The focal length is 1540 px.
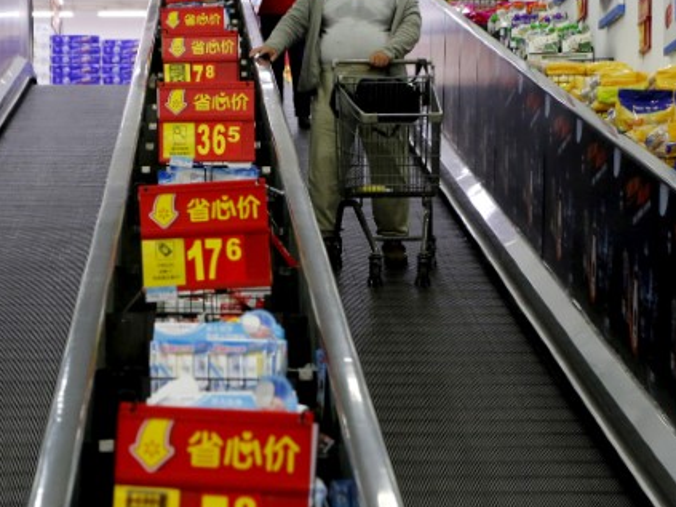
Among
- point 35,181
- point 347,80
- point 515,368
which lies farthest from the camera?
point 35,181

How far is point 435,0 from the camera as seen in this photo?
11533mm

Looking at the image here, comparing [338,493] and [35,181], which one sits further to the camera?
[35,181]

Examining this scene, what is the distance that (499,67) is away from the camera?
8.66 m

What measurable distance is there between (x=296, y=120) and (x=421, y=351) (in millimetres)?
5308

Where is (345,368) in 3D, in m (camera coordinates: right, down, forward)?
(0.02, 0.28, 3.74)

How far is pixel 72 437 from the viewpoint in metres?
3.27

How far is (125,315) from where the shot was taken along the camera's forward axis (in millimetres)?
4509

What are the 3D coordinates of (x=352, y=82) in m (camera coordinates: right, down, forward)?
(0.07, -0.81, 7.25)

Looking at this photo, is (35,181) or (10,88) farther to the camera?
(10,88)

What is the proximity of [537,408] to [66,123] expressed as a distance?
6438mm

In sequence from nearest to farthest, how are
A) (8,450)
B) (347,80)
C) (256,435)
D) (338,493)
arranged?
(256,435), (338,493), (8,450), (347,80)

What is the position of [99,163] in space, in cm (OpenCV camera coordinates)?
(-151, -57, 966)

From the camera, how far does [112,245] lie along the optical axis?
5106mm

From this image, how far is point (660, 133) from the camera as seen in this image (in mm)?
6090

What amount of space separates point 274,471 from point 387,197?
15.0ft

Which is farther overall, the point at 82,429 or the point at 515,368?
the point at 515,368

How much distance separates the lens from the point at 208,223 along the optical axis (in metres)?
4.64

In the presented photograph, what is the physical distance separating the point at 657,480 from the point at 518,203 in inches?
120

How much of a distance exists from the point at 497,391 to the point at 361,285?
56.5 inches

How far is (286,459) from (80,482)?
0.81 meters

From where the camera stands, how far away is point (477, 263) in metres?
7.52

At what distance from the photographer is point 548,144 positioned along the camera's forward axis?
23.4 feet
